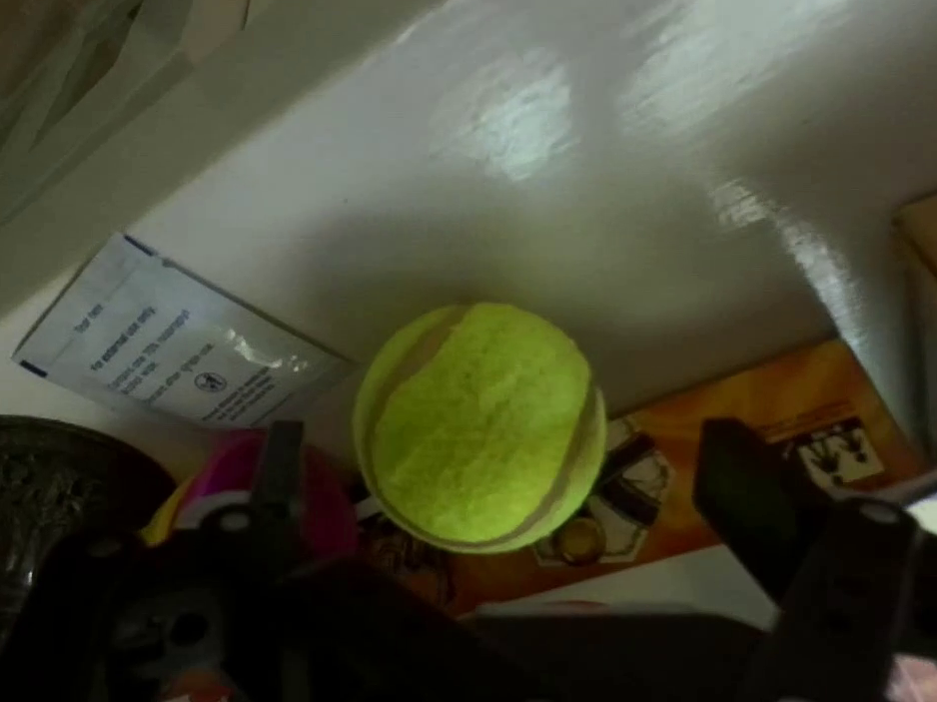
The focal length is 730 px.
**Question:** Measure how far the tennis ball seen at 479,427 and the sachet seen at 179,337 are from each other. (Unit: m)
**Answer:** 0.089 m

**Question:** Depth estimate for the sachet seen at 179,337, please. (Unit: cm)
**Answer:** 20.4 cm

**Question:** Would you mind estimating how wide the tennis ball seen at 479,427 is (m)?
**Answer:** 0.061 m

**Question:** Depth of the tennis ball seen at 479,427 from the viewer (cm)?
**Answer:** 16.5 cm

